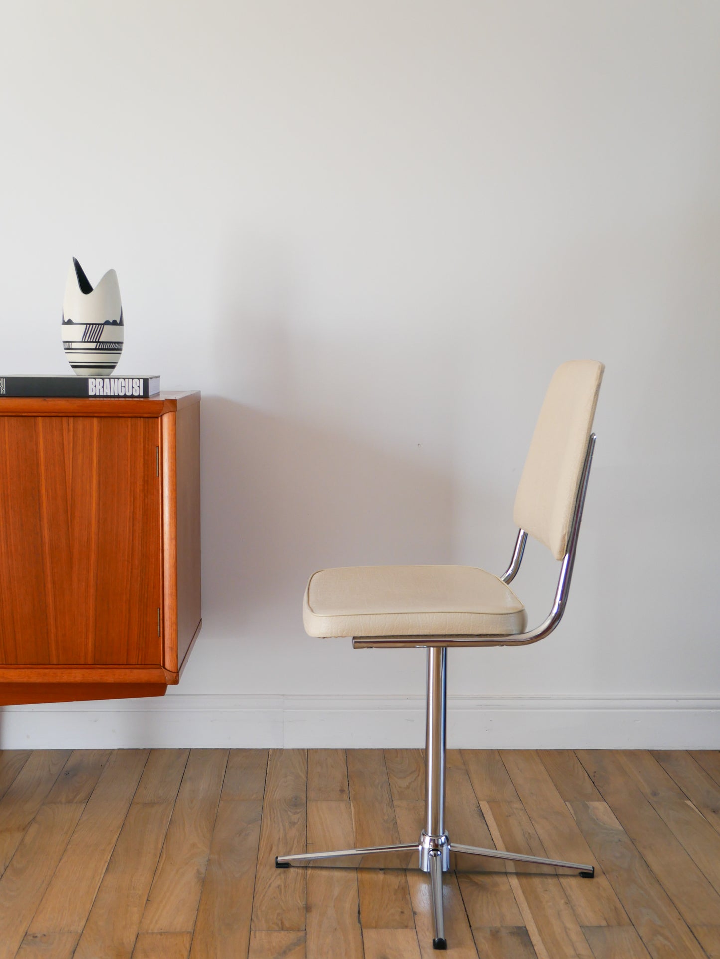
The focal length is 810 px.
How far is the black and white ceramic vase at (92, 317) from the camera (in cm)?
180.7
